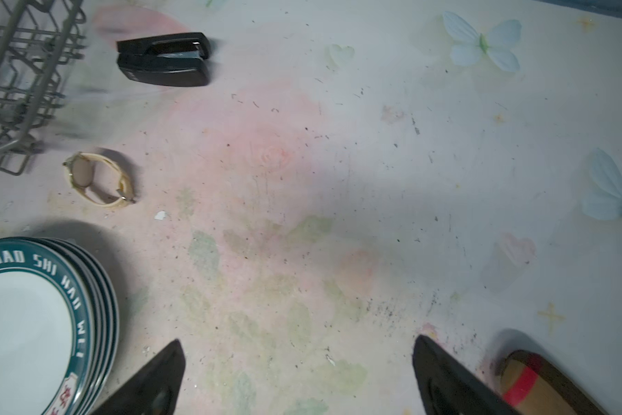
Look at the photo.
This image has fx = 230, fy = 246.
(1) Along the approach vector, what's the offset from the TCP to the stacked round plates at pixel x=19, y=324?
Solution: The gripper's remaining advance to be level with the stacked round plates at pixel x=19, y=324 is 9.5 centimeters.
(2) Give the lateral move that would center the gripper on the stacked round plates at pixel x=19, y=324.
Solution: The lateral shift required before the jaws line up with the stacked round plates at pixel x=19, y=324 is 27.0 centimeters to the left.
